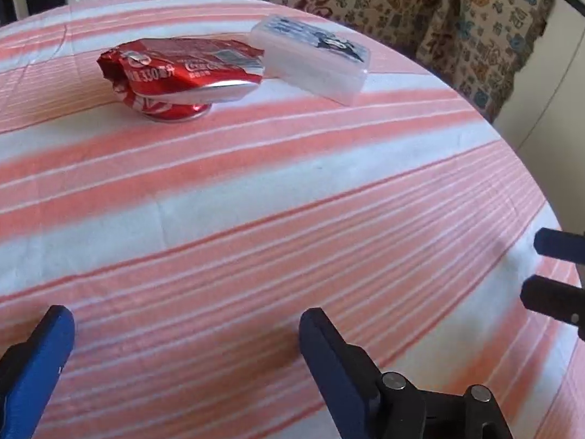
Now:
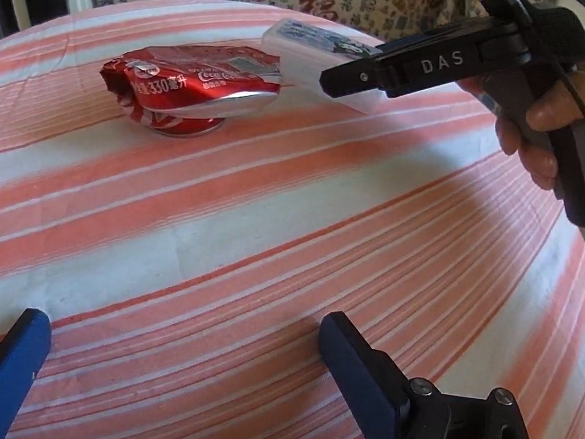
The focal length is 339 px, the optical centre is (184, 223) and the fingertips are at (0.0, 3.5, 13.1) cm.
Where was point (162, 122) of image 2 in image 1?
[153, 108]
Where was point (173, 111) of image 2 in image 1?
[162, 97]
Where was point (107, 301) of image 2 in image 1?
[96, 265]
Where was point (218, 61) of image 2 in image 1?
[205, 53]
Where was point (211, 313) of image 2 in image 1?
[190, 278]
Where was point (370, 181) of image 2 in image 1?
[347, 167]
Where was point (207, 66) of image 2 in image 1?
[194, 57]
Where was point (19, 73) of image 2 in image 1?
[19, 60]
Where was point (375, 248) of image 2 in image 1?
[348, 227]
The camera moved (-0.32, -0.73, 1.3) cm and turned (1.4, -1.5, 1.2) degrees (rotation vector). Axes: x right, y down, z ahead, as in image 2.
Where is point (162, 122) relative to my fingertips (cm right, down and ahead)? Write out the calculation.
In image 1: (153, 108)
Lens distortion: small
With the camera's turn undone = (153, 108) rotated by (-1.4, 1.5, -1.2) degrees = (160, 118)
Parallax in y = 118 − 122 = -4 px, too small to triangulate
Estimated depth ≈ 16.0 cm
Right of the camera = (x − centre x) × depth ÷ focal length = (162 − 184) × 16.0 ÷ 339 = -1.0 cm
Down from the camera = (y − centre y) × depth ÷ focal length = (122 − 223) × 16.0 ÷ 339 = -4.8 cm
Offset = (right, down, depth) − fingertips = (-1.0, -4.8, 16.0) − (0.0, 3.5, 13.1) = (-1.0, -8.3, 2.9) cm
Would the fingertips close on that exact spot? no
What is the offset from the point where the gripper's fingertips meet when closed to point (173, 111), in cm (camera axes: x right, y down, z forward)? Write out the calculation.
In image 1: (162, 97)
Lens distortion: small
With the camera's turn undone = (162, 97) rotated by (-1.4, 1.5, -1.2) degrees = (169, 107)
Parallax in x = 169 − 173 = -4 px, too small to triangulate
Estimated depth ≈ 13.2 cm
Right of the camera ≈ -0.5 cm
Down from the camera ≈ -4.6 cm
Offset = (right, down, depth) − fingertips = (-0.5, -4.6, 13.2) − (0.0, 3.5, 13.1) = (-0.5, -8.1, 0.1) cm
Would the fingertips close on that exact spot? no
